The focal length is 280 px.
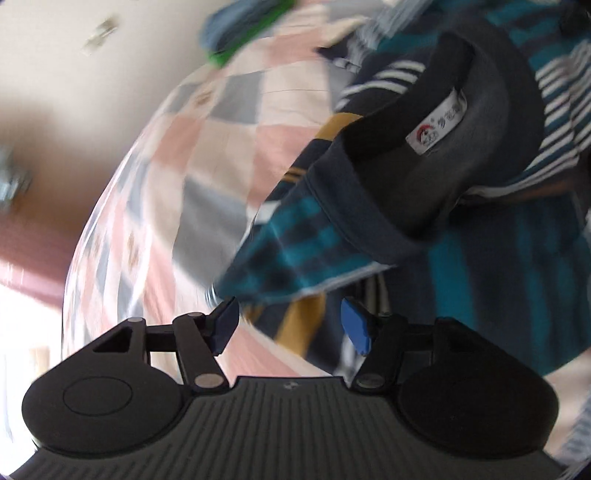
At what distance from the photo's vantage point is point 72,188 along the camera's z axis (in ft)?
4.818

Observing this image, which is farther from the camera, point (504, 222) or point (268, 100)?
point (268, 100)

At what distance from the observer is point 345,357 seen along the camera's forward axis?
0.706ft

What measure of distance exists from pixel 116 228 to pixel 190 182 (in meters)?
0.384

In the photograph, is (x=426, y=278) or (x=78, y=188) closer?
(x=426, y=278)

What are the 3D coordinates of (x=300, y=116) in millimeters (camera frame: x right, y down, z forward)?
(9, -164, 350)

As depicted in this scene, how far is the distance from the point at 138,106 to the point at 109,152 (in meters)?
0.378

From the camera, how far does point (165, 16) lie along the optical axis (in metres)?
1.043

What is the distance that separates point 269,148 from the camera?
1.194ft

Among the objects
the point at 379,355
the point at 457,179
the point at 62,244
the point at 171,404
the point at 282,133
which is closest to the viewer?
the point at 171,404

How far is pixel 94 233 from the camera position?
0.817 metres

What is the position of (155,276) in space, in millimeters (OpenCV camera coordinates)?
(-251, 71, 452)

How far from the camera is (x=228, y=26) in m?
0.511

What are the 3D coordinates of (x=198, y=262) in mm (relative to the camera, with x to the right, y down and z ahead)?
(-137, 37, 378)

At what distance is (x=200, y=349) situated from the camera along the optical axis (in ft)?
0.249

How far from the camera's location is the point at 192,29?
1.176 m

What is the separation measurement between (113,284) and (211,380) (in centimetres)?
68.1

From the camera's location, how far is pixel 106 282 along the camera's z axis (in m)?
0.612

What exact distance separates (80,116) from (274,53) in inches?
59.65

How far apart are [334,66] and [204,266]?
0.344 meters

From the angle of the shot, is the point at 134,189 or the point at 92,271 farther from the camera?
the point at 92,271

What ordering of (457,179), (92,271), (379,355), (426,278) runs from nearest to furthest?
(379,355) → (457,179) → (426,278) → (92,271)

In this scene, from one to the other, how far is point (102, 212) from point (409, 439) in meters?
1.060
